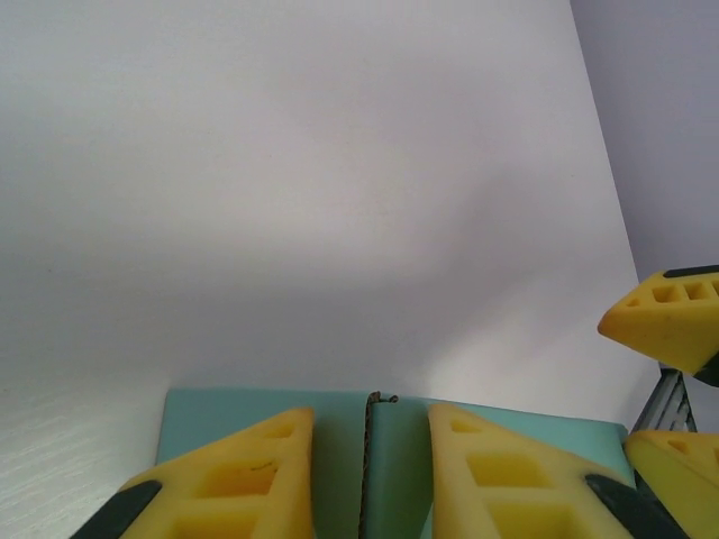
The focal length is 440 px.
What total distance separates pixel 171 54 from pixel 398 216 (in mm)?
143

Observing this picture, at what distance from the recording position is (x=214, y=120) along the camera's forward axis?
184mm

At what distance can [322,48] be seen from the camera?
0.776ft

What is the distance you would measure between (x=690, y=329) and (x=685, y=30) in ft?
2.040

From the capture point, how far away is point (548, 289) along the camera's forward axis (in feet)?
1.321

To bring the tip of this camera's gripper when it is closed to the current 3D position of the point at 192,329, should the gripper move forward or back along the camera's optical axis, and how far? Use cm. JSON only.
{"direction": "forward", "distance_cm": 7.2}

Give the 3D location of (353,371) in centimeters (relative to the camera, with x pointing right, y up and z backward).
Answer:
(-0.1, -5.1, -22.0)

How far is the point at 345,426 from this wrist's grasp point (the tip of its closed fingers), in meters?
0.009

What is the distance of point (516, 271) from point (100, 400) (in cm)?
31.0

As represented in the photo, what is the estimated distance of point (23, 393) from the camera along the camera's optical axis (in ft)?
0.417

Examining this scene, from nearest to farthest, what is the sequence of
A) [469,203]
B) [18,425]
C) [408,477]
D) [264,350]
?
1. [408,477]
2. [18,425]
3. [264,350]
4. [469,203]

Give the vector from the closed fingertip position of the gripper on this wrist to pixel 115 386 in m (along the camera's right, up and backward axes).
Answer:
(-0.081, -0.004, -0.051)

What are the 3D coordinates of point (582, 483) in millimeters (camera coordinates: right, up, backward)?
(32, -30, -61)

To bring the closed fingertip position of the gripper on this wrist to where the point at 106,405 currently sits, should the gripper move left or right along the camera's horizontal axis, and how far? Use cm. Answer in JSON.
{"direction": "left", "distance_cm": 8.3}

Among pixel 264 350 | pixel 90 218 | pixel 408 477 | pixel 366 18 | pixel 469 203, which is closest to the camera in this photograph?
pixel 408 477

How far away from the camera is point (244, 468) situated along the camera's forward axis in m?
0.072

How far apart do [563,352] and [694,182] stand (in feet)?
1.203

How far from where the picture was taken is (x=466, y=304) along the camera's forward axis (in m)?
0.302

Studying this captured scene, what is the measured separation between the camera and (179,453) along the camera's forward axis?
14.2 cm

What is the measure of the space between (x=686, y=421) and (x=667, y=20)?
53.7 cm

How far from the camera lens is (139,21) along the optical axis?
16.7cm

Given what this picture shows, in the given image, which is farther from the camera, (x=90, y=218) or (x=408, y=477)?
(x=90, y=218)

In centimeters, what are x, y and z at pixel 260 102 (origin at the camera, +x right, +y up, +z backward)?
(-4.4, 7.7, -20.2)

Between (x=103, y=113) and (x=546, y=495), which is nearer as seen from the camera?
(x=546, y=495)

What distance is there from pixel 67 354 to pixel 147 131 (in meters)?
0.083

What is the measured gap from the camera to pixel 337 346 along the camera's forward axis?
0.705ft

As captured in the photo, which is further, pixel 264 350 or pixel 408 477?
pixel 264 350
